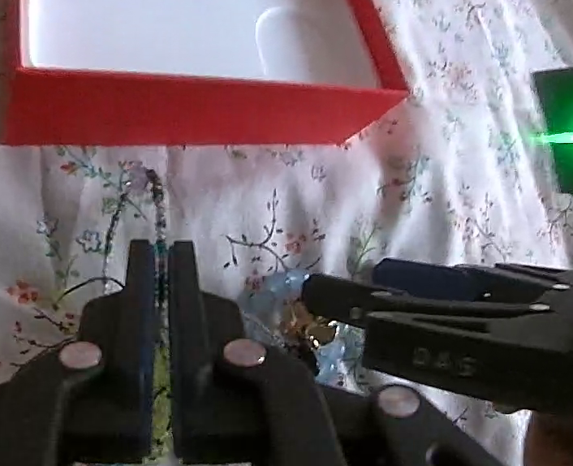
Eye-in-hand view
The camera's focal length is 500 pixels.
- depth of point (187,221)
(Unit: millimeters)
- 208 millimeters
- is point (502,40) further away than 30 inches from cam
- nope
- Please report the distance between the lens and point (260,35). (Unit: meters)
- 0.220 meters
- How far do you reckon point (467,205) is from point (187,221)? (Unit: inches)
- 7.5 inches
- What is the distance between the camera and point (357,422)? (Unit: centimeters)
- 7.8 centimeters
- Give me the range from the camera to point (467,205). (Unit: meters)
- 0.312 meters
